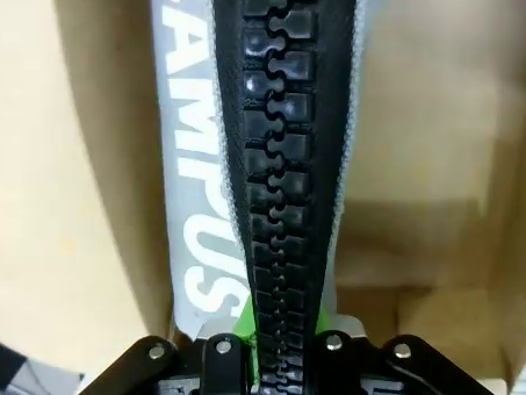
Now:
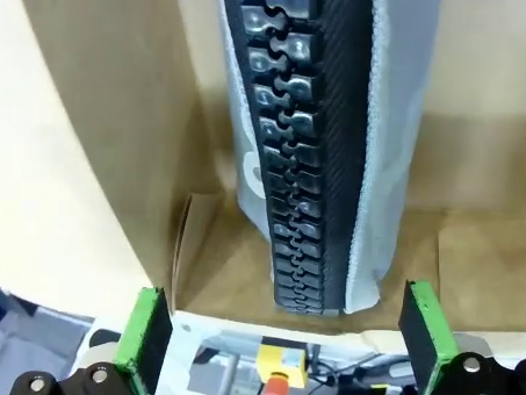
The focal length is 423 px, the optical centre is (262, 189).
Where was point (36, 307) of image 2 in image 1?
[9, 382]
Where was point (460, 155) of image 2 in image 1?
[414, 235]
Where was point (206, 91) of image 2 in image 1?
hidden
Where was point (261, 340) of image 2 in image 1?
out of view
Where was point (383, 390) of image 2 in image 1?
out of view
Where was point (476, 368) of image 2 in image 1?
on the gripper
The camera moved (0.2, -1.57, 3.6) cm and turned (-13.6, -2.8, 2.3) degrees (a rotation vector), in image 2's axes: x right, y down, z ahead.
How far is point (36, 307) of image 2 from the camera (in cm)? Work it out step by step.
In image 1: (9, 382)
Lens distortion: too large to triangulate
Depth by eye ≈ 179.4 cm
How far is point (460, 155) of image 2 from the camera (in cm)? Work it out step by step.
In image 1: (414, 235)
Lens distortion: too large to triangulate
Depth by eye ≈ 19.0 cm
